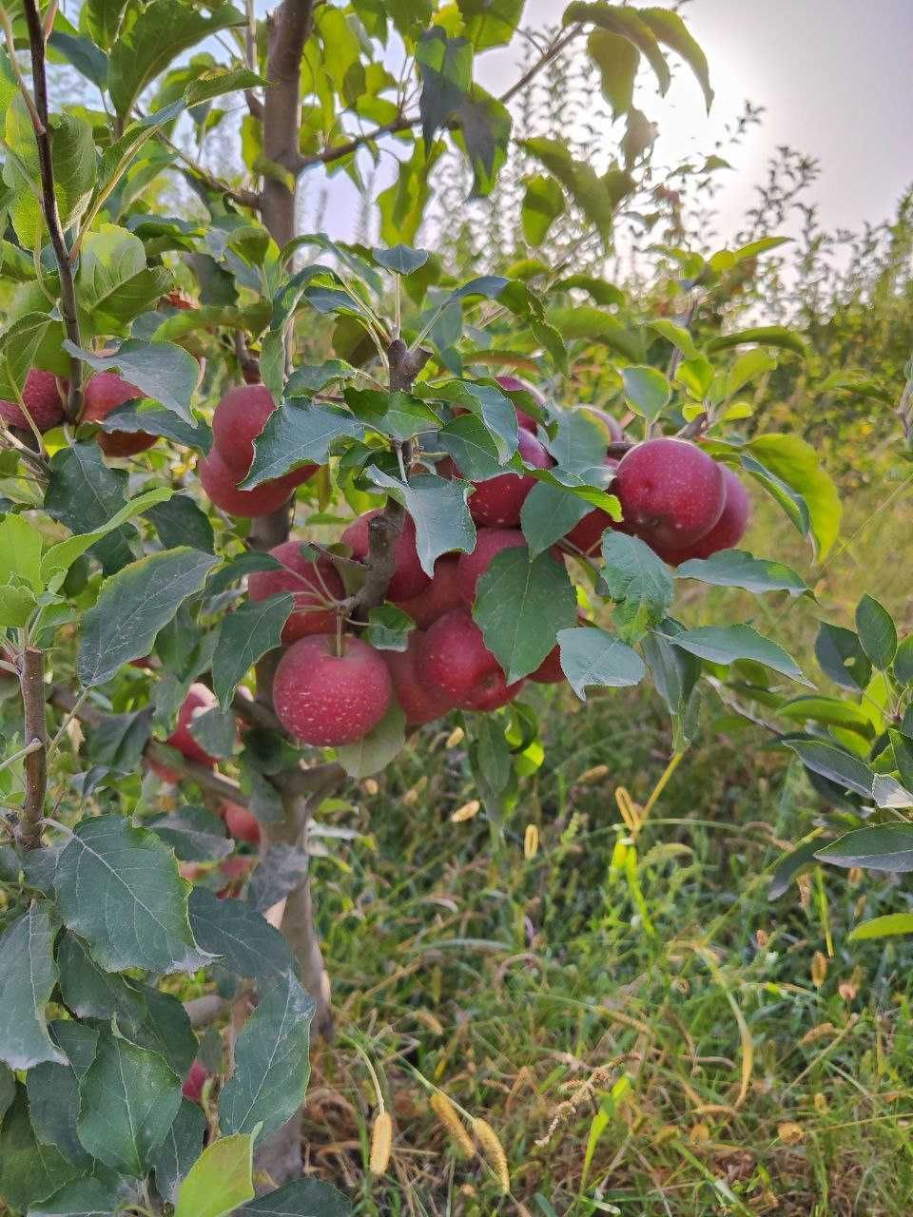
1. How much is the width of the tree branch at (35, 756)? In centimeters, please.
1.1 cm.
2. Camera distance of the tree branch at (35, 756)?
(1) 38.3 cm
(2) 73.3 cm
(3) 139.9 cm
(4) 20.1 cm
2
3. Can the hand, opened 11 cm, get around the red apple at (330, 690)?
(1) Yes
(2) No
1
4. closer one? the red apple at (330, 690) / the green leaf at (269, 1063)
(1) the green leaf
(2) the red apple
1
